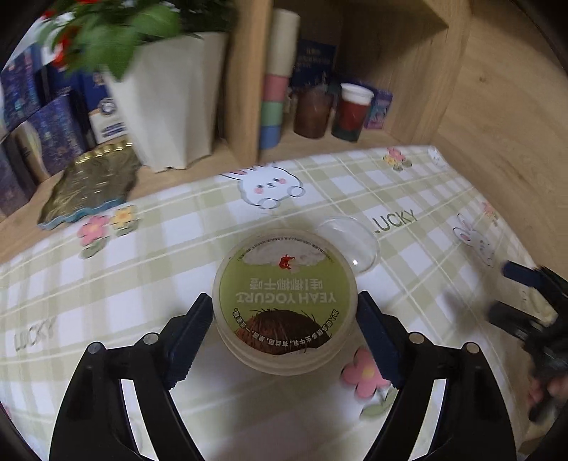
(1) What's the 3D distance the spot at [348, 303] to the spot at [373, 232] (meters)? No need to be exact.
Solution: 0.12 metres
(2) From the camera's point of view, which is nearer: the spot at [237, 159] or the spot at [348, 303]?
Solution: The spot at [348, 303]
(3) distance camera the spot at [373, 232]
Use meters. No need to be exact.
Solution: 0.21 metres
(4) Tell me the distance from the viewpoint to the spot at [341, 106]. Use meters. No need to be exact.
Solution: 0.36 metres
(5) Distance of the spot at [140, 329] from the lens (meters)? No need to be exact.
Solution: 0.12 metres
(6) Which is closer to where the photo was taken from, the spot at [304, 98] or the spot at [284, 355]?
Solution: The spot at [284, 355]
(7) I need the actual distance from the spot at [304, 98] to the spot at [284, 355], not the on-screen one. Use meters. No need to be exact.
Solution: 0.41 metres
